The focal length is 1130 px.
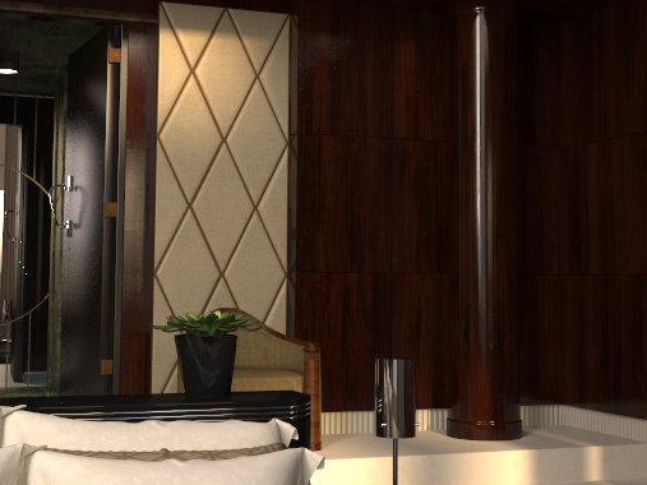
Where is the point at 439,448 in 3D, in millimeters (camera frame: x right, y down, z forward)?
(466, 825, 4594)

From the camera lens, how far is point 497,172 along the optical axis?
4.88 metres

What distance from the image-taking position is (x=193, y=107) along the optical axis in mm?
4886

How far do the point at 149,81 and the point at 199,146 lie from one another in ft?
1.24

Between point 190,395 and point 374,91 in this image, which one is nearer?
point 190,395

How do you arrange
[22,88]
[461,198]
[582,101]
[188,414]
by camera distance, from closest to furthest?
[188,414] < [461,198] < [582,101] < [22,88]

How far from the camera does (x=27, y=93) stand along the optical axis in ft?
21.3

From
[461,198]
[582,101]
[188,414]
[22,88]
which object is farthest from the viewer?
[22,88]

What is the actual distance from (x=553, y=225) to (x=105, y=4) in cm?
232

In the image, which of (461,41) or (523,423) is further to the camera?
(523,423)

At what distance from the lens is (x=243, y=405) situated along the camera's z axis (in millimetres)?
2608

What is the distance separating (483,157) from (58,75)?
2745 mm

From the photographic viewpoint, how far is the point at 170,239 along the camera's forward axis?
190 inches

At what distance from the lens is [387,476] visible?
4357 mm

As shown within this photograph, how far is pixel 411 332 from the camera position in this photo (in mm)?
5125

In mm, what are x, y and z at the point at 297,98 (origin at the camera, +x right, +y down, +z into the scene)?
(-113, -634, 4966)

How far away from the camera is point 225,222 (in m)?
4.92

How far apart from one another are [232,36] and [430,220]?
48.2 inches

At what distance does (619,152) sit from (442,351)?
119cm

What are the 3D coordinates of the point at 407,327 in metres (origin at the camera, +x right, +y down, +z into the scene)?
(0.38, 0.38, 5.12)

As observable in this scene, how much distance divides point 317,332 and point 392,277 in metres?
0.43

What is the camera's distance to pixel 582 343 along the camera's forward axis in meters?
5.26

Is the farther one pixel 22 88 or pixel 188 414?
pixel 22 88
